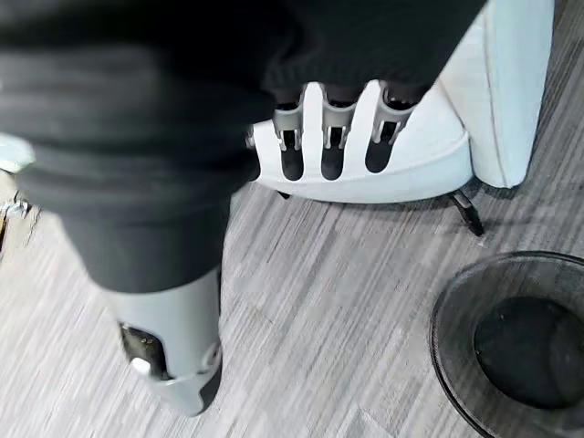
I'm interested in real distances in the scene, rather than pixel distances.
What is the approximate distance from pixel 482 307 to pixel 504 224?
17.2 centimetres

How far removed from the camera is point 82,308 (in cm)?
152.9

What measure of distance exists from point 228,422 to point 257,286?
36.6cm

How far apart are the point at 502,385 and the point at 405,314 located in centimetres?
19.4

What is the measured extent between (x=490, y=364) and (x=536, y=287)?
0.162 metres

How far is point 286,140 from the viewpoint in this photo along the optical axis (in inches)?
6.27

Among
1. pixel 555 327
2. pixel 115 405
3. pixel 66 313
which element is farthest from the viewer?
pixel 66 313

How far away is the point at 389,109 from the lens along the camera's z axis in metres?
0.128

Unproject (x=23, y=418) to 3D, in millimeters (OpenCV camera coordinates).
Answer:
(-1393, 1012, 1535)

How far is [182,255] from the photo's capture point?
2.18 inches

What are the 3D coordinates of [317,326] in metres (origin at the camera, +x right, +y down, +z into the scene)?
(0.094, 0.233, 0.715)

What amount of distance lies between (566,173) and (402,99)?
0.654m

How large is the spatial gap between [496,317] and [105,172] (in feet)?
2.227

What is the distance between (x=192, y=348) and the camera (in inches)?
2.62

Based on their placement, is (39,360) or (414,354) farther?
(39,360)

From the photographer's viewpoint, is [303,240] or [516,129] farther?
[303,240]

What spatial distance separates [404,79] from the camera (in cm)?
6.6

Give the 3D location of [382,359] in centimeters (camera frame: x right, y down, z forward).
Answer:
(22.0, 26.8, 61.2)

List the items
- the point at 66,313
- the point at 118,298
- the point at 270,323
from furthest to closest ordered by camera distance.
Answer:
the point at 66,313
the point at 270,323
the point at 118,298

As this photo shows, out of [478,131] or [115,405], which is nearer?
[478,131]

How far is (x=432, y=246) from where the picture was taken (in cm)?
62.9

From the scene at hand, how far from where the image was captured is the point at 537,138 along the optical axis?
57.7cm

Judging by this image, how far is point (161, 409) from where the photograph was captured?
0.940 m
